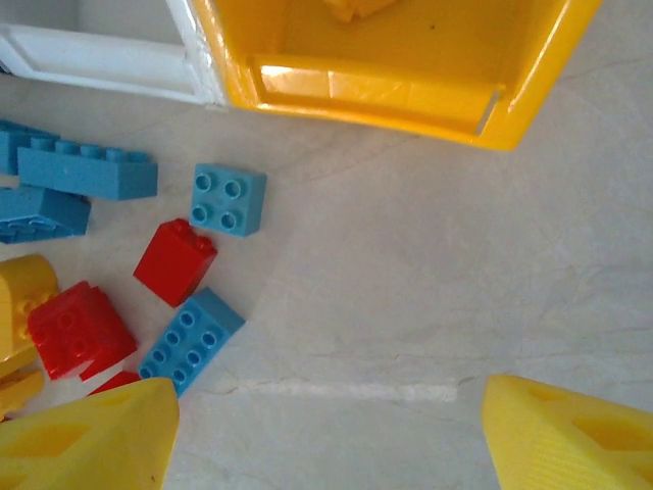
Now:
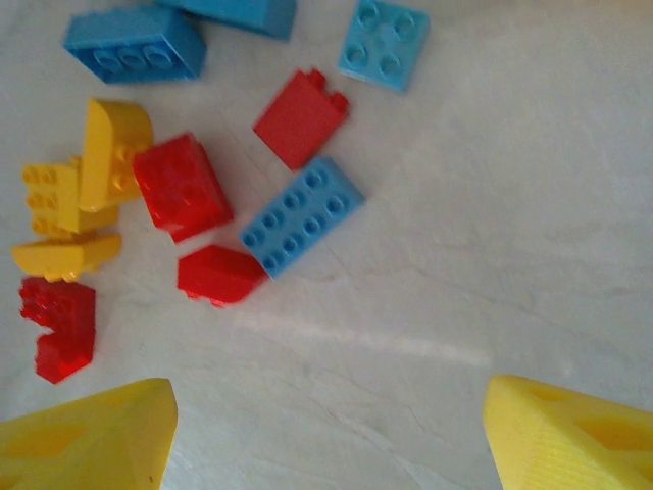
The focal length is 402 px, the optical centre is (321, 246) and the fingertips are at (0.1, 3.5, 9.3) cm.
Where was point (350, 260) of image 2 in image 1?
[243, 373]
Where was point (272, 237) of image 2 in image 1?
[164, 369]
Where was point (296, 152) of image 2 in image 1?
[173, 292]
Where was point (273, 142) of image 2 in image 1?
[152, 285]
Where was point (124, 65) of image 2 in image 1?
[17, 231]
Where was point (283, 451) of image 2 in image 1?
out of view
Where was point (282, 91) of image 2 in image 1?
[151, 243]
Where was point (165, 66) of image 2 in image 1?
[50, 229]
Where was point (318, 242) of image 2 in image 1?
[210, 363]
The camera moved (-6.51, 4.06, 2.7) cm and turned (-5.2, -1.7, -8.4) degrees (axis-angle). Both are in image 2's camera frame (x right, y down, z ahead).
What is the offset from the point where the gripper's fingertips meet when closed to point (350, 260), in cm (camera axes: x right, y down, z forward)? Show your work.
Same point in image 1: (243, 373)
Lens distortion: small
With the camera's turn undone = (243, 373) rotated by (5.2, 1.7, 8.4) degrees = (242, 322)
Parallax in x = 242 − 350 = -108 px
Pixels from centre = 242 − 321 = -79 px
Depth = (focal length × move right − pixels from centre × move ahead) ÷ parallax = (402 × (-6.51) − (-79) × 2.7) ÷ (-108) = (-2617.02 − (-213.3)) ÷ (-108) = -2403.72 ÷ (-108) = 22.3 cm
Right of the camera = (x − centre x) × depth ÷ focal length = (350 − 321) × 22.3 ÷ 402 = 1.6 cm
Down from the camera = (y − centre y) × depth ÷ focal length = (260 − 246) × 22.3 ÷ 402 = 0.8 cm
Offset = (right, down, depth) − fingertips = (1.6, 0.8, 22.3) − (0.1, 3.5, 9.3) = (1.5, -2.7, 13.0) cm
Between the fingers? no
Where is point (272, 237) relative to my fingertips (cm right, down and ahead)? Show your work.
Same point in image 1: (164, 369)
Lens distortion: small
With the camera's turn undone = (164, 369) rotated by (5.2, 1.7, 8.4) degrees = (168, 307)
Parallax in x = 168 − 272 = -104 px
Pixels from centre = 168 − 321 = -153 px
Depth = (focal length × move right − pixels from centre × move ahead) ÷ parallax = (402 × (-6.51) − (-153) × 2.7) ÷ (-104) = (-2617.02 − (-413.1)) ÷ (-104) = -2203.92 ÷ (-104) = 21.2 cm
Right of the camera = (x − centre x) × depth ÷ focal length = (272 − 321) × 21.2 ÷ 402 = -2.6 cm
Down from the camera = (y − centre y) × depth ÷ focal length = (237 − 246) × 21.2 ÷ 402 = -0.5 cm
Offset = (right, down, depth) − fingertips = (-2.6, -0.5, 21.2) − (0.1, 3.5, 9.3) = (-2.7, -4.0, 11.9) cm
Between the fingers? no
